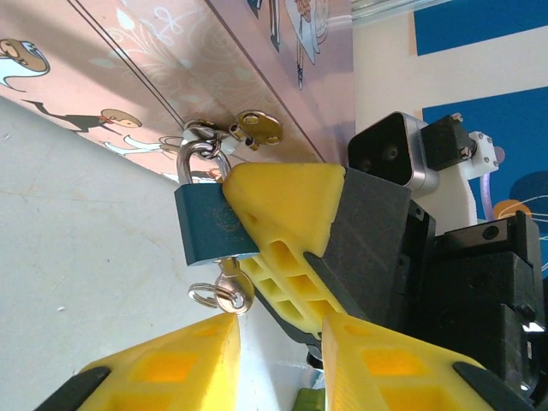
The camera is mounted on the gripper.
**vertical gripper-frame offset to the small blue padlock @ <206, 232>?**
up: 1.8 cm

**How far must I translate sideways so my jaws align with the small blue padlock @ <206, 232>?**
left: 2.3 cm

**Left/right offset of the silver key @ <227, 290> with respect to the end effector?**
left: 1.6 cm

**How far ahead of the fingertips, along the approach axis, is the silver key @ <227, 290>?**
1.4 cm

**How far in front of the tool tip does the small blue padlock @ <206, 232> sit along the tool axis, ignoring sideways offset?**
2.3 cm

